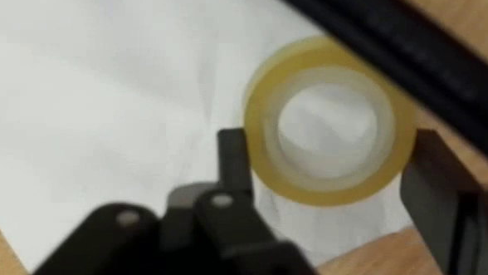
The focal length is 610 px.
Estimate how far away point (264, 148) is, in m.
0.177
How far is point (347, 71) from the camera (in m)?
0.165
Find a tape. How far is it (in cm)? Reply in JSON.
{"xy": [313, 62], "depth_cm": 16.6}
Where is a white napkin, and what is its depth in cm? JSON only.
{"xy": [73, 43], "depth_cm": 22.5}
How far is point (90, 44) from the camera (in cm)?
22.4
